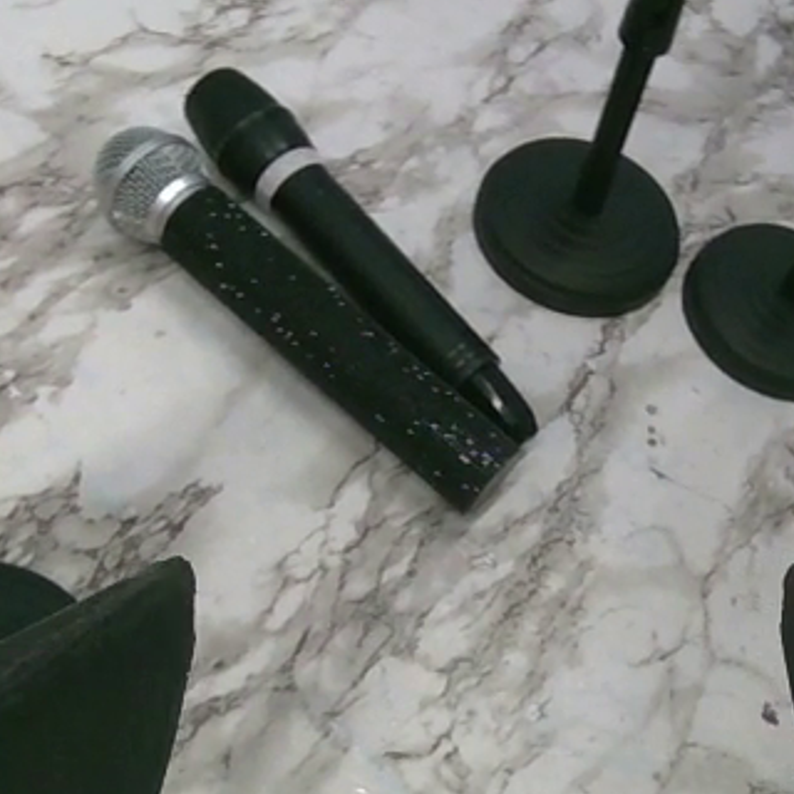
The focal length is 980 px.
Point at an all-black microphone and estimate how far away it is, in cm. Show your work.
Location: (244, 127)
Edge pixels: (196, 83), (535, 422)
Apparent span = √((535 - 196)² + (422 - 83)²) = 479 px
True span ≈ 22.9 cm
Distance = focal length × true span / apparent span = 980 × 22.9 / 479 = 46.9 cm
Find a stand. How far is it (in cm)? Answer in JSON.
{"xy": [780, 308], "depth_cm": 51.1}
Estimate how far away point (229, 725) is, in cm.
37.0
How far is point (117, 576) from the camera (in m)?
0.385
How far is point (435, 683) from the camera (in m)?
0.396
